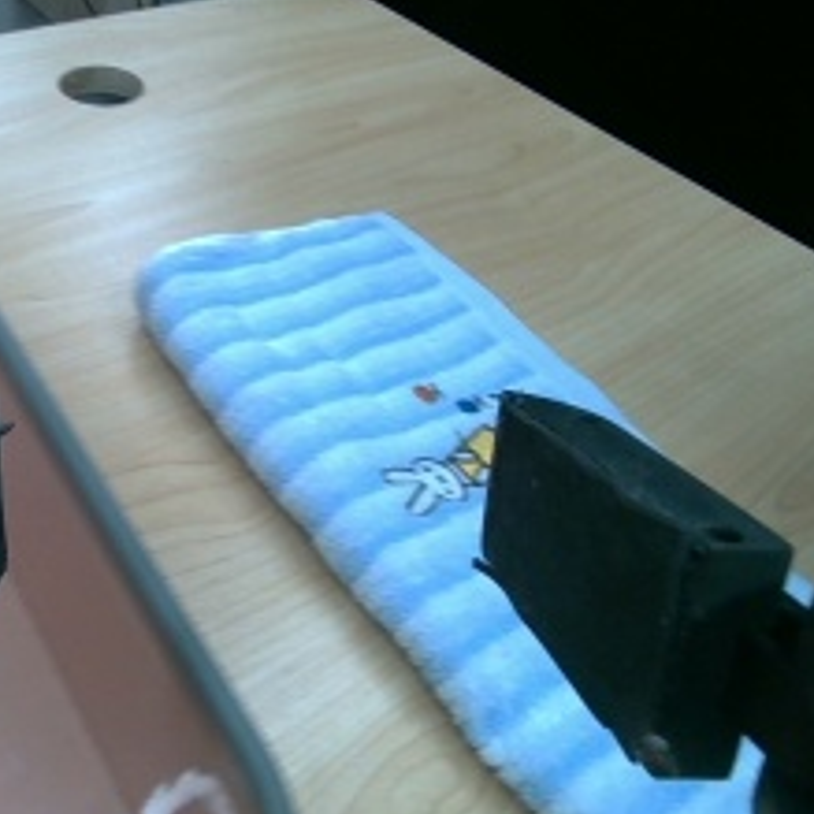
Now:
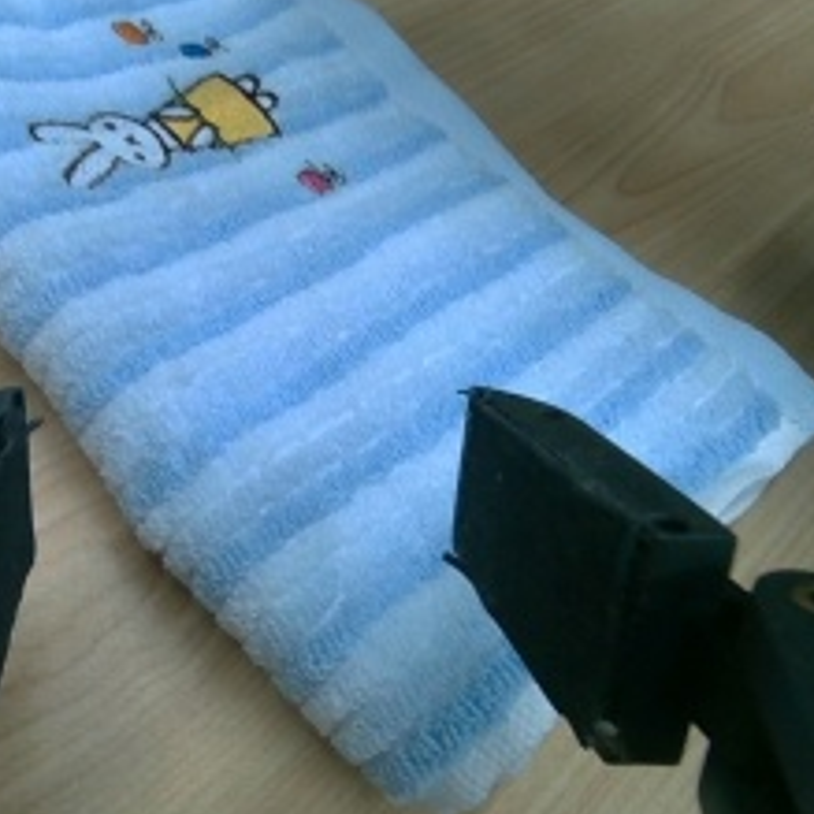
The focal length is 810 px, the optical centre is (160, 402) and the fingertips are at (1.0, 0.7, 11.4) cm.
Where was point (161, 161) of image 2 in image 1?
[462, 495]
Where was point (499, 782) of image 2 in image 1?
out of view
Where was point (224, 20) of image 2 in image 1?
[483, 382]
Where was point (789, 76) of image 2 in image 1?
out of view
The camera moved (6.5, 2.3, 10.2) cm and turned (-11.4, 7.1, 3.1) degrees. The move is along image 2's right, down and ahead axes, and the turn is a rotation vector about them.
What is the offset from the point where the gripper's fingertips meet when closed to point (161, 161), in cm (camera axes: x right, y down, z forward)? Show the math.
In image 1: (462, 495)
Lens distortion: small
With the camera's turn undone = (462, 495) rotated by (11.4, -7.1, -3.1) degrees = (352, 319)
Disparity in x = 352 - 161 = 191 px
Pixels from centre = 352 - 160 = 192 px
Depth = (focal length * move right - pixels from centre * move ahead) / disparity = (810 * 6.5 - 192 * 10.2) / 191 = (5265 - 1958.4) / 191 = 3306.6 / 191 = 17.3 cm
Right of the camera = (x - centre x) * depth / focal length = (161 - 160) * 17.3 / 810 = 0.0 cm
Down from the camera = (y - centre y) * depth / focal length = (161 - 402) * 17.3 / 810 = -5.1 cm
From the fingertips = (right, down, depth) - fingertips = (0.0, -5.1, 17.3) - (1.0, 0.7, 11.4) = (-1.0, -5.8, 5.9) cm
Between the fingers? no
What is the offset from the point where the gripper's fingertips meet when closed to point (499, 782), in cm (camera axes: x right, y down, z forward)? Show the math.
In image 1: out of view, so can't triangulate
Depth by eye ≈ 12.4 cm
Right of the camera = (x - centre x) * depth / focal length = (499 - 160) * 12.4 / 810 = 5.2 cm
Down from the camera = (y - centre y) * depth / focal length = (782 - 402) * 12.4 / 810 = 5.8 cm
From the fingertips = (right, down, depth) - fingertips = (5.2, 5.8, 12.4) - (1.0, 0.7, 11.4) = (4.2, 5.1, 1.0) cm
Between the fingers? no
